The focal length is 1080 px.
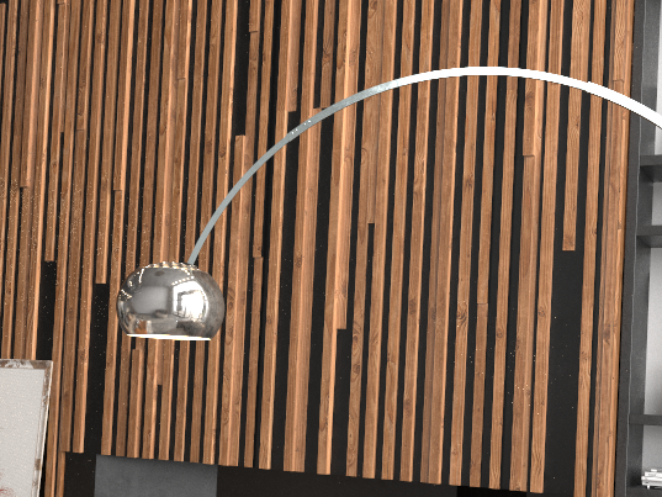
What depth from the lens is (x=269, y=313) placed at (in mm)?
4827

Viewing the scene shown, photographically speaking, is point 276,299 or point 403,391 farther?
point 276,299

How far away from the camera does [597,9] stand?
4.40m

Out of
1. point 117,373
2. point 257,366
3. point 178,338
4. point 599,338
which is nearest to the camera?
point 178,338

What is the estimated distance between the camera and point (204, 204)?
16.6 feet

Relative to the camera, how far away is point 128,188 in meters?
5.30

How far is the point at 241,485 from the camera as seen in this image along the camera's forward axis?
530 cm

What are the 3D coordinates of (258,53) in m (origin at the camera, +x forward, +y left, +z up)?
(5.08, 0.34, 0.89)

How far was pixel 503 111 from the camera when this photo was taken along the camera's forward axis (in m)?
4.52

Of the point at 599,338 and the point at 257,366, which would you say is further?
the point at 257,366

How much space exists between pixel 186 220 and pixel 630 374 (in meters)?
2.13

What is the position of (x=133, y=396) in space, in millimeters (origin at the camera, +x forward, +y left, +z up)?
(5072, 942, -705)

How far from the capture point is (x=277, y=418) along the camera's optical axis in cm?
476

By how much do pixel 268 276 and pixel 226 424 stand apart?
699 millimetres

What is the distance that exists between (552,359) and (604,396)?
25 centimetres

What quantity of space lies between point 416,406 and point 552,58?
4.92ft

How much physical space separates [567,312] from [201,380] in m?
1.71

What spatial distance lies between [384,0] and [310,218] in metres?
0.99

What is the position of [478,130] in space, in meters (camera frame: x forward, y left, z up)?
(4.56, -0.61, 0.48)

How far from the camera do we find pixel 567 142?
4368 millimetres

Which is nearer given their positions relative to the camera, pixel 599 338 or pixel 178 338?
pixel 178 338

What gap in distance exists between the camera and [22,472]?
524 centimetres

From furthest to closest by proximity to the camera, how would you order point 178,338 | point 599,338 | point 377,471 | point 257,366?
point 257,366
point 377,471
point 599,338
point 178,338
